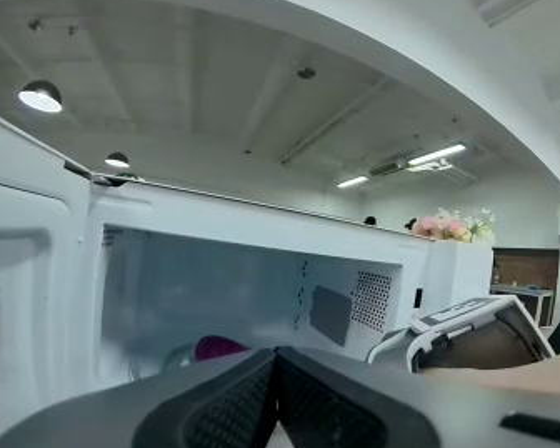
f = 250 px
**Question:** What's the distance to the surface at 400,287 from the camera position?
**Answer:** roughly 0.25 m

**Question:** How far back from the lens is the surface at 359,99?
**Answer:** roughly 3.13 m

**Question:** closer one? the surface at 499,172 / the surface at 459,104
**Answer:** the surface at 459,104

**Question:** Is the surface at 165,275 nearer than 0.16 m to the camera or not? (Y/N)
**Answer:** N

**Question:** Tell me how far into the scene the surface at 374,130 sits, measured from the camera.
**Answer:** roughly 3.84 m

